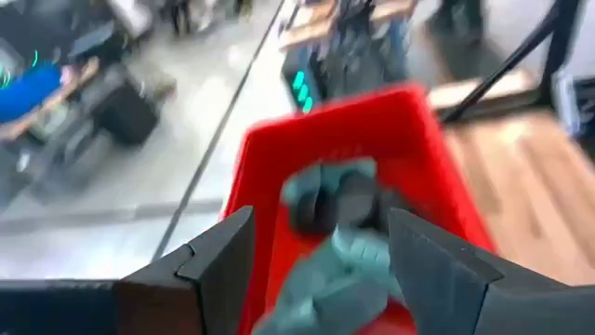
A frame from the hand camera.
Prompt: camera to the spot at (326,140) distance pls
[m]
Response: 0.746 metres

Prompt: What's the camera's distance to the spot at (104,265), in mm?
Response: 2431 millimetres

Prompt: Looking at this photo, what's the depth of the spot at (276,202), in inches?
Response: 32.0 inches

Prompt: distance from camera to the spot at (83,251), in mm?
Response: 2649 millimetres

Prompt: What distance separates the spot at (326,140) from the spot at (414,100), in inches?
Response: 8.7 inches

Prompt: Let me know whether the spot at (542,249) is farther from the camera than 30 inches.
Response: No

